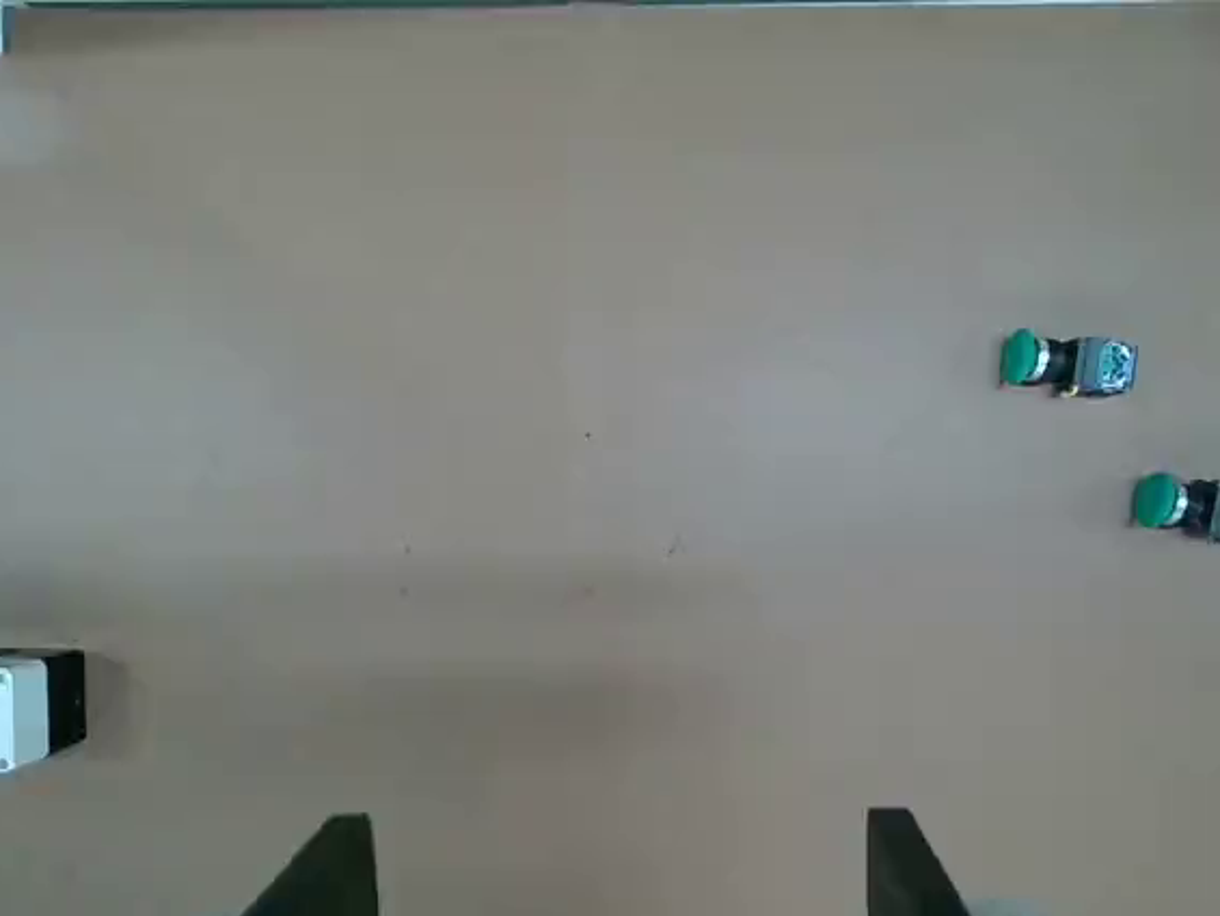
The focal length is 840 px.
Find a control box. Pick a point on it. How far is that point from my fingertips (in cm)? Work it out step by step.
Where the fingertips would meet: pixel (628, 815), depth: about 15.6 cm
Control box: pixel (26, 709), depth: about 57.0 cm
Forward = object depth - fingertip depth = 57.0 - 15.6 = 41.4 cm
Right of the fingertips: about -43.6 cm
Down from the fingertips: about 7.4 cm
Total distance = sqrt(forward^2 + right^2 + down^2) = sqrt(41.4^2 + (-43.6)^2 + 7.4^2) = 60.6 cm
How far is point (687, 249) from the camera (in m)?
0.578
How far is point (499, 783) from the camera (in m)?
0.607
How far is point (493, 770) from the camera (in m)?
0.607
